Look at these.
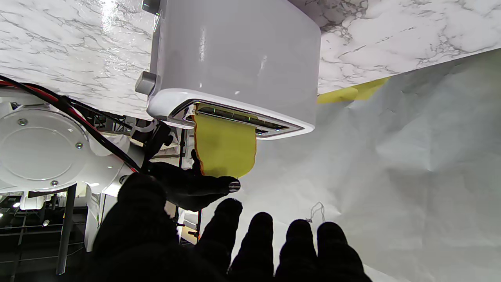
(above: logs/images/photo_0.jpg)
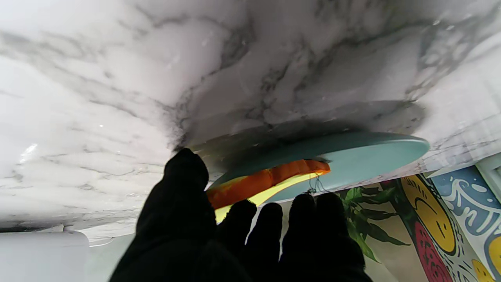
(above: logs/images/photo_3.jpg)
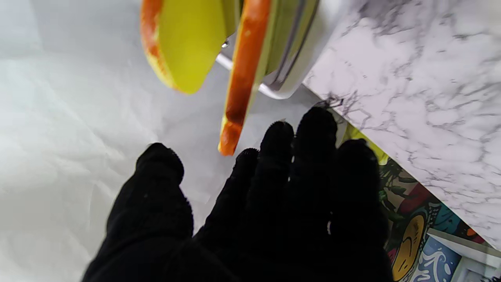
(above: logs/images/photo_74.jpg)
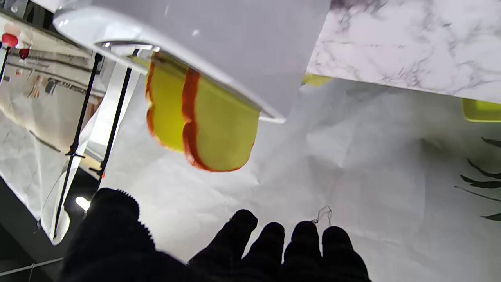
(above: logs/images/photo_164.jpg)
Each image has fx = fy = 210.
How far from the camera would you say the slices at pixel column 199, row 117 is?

173mm

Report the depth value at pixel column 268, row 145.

843mm

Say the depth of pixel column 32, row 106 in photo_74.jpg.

599mm

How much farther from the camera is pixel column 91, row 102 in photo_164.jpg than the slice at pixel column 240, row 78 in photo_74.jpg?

1155mm

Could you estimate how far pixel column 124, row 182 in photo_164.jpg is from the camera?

963mm

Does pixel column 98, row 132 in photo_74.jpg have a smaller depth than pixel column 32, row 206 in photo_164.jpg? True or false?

true

